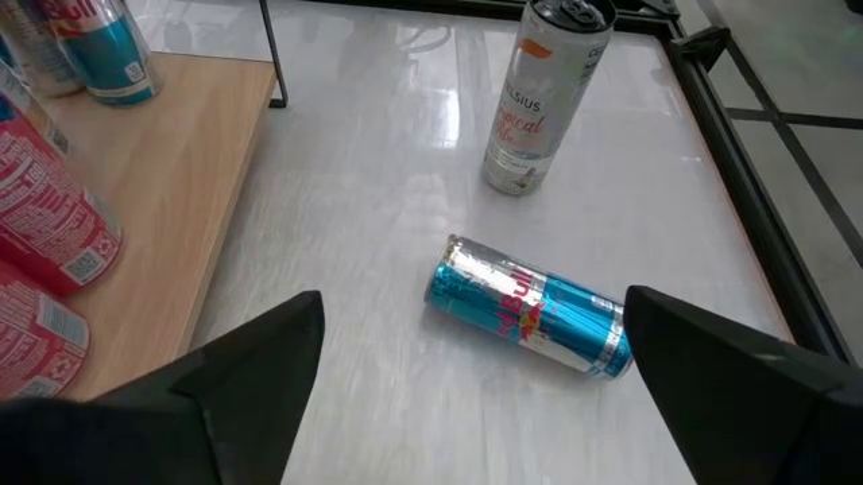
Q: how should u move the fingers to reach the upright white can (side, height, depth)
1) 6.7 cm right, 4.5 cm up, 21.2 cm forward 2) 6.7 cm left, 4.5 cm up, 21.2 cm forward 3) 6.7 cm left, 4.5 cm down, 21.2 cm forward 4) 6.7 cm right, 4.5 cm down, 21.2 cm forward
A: 1
